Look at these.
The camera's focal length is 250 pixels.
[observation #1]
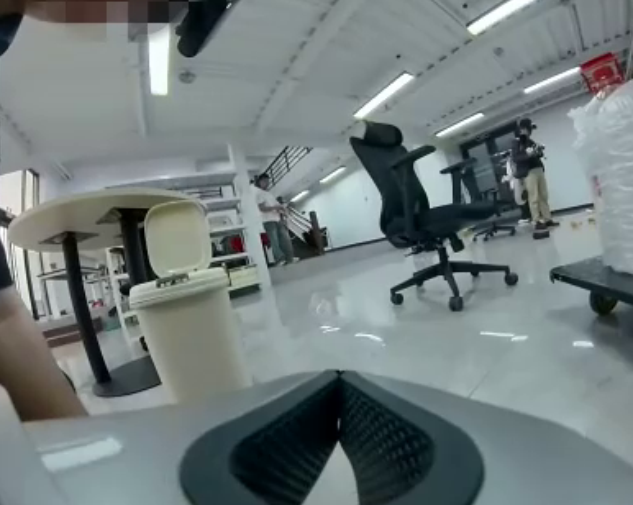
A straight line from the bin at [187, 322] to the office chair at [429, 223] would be 1.01 metres long.
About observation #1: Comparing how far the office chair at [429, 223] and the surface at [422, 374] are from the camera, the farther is the office chair at [429, 223].
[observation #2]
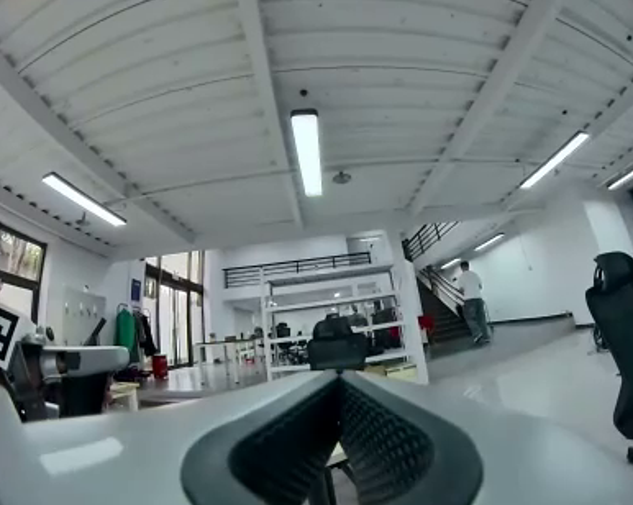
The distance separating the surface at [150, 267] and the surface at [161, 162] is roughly 3.78 metres.
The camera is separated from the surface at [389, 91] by 1.85 metres.
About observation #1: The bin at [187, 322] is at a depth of 0.47 metres.
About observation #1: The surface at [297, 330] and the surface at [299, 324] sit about 0.13 metres from each other.
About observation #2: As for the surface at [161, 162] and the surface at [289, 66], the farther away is the surface at [161, 162].
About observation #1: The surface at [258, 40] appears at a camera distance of 2.32 metres.
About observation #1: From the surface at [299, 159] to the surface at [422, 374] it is 6.01 metres.
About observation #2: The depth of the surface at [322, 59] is 1.57 metres.
